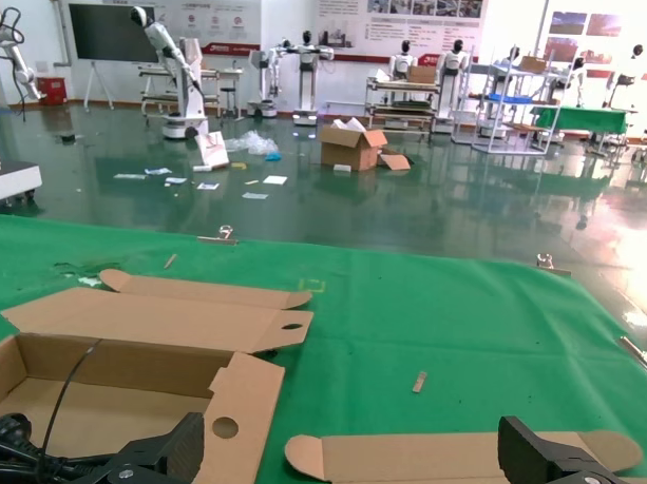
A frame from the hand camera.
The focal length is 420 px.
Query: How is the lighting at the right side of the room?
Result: It is very bright, with strong glare reflecting off the shiny floor.
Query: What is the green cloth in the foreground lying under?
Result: Open cardboard packaging
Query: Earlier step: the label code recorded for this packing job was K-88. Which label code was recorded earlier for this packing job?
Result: K-88
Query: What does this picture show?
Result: A robot's grippers are over a green-covered table with an open cardboard box and flaps, in a large room with several robots and litter on the shiny floor.
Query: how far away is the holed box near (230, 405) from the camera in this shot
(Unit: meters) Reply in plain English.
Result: Roughly 0.33 m from the viewpoint.
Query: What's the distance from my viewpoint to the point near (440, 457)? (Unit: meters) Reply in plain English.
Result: I'd estimate 0.36 m.
